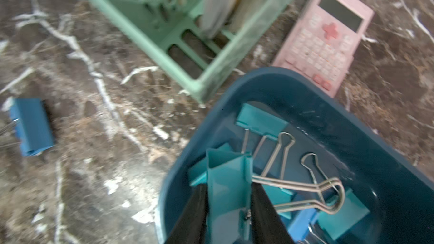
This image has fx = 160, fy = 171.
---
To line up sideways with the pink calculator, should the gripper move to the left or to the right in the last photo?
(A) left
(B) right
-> (B)
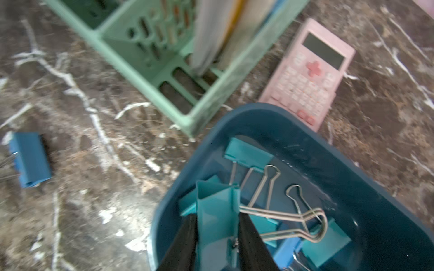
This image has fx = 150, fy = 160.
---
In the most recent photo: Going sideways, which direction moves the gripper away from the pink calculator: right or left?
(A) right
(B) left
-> (B)
